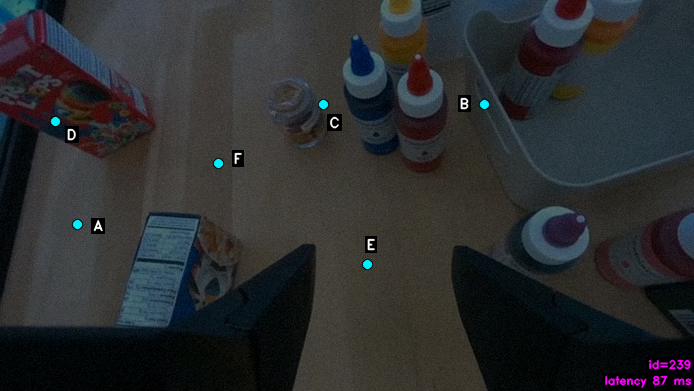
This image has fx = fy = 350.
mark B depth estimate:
245 mm
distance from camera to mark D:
309 mm
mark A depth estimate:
345 mm
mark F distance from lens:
336 mm
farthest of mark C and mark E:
Mark C
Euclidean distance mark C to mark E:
157 mm
